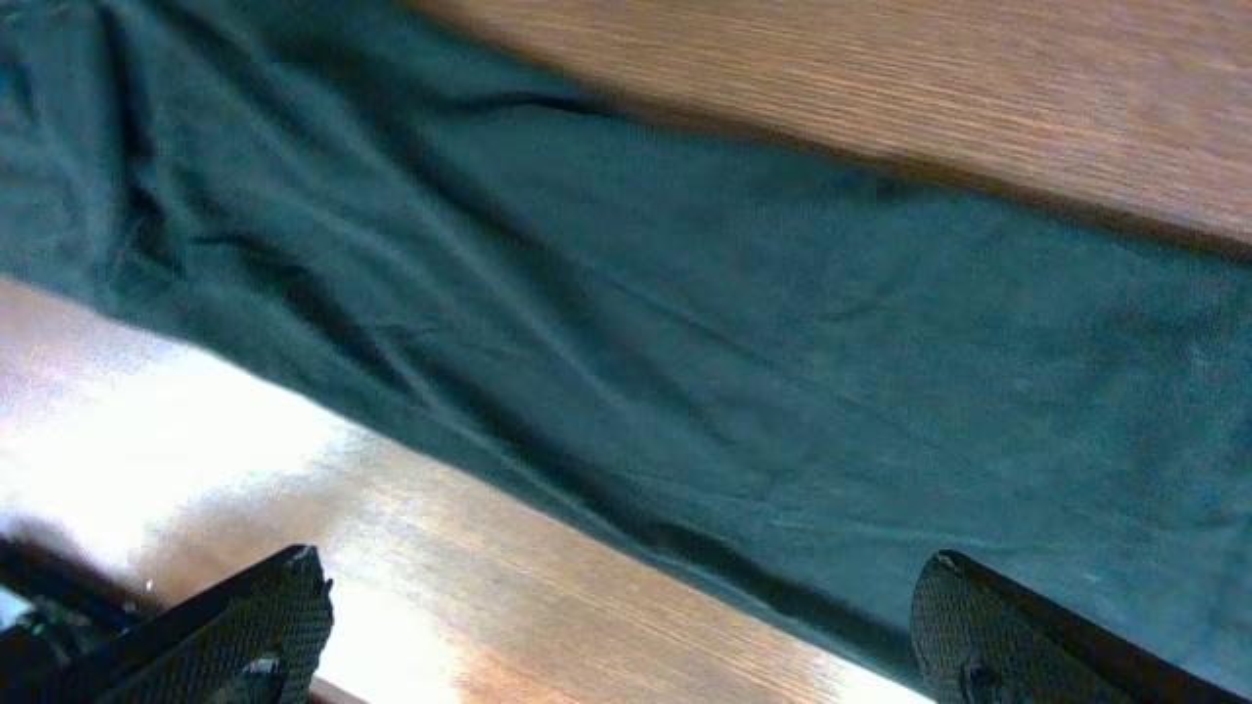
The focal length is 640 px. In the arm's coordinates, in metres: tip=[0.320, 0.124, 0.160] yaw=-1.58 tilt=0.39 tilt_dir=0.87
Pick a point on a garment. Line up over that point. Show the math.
Garment: pixel (685, 294)
Spot straight below the gripper: (749, 364)
Gap right in the picture ~ -0.026 m
Gap up in the picture ~ 0.027 m
Picture right, in the arm's axes = (cos(yaw), sin(yaw)) = (cos(-1.58), sin(-1.58)) = (-0.009, -1.000)
Picture up, in the arm's axes = (-sin(yaw), cos(yaw)) = (1.000, -0.009)
Move = gap right * picture right + gap up * picture up = -0.026 * (-0.009, -1.000) + 0.027 * (1.000, -0.009) = (0.027, 0.026) m
Goal = tip + move = (0.320, 0.124) + (0.027, 0.026) = (0.347, 0.150) m
Length of the move = sqrt(0.027**2 + 0.026**2) = 0.037 m
Lined up already (within 0.02 m)? 0.037 >= 0.02, so no
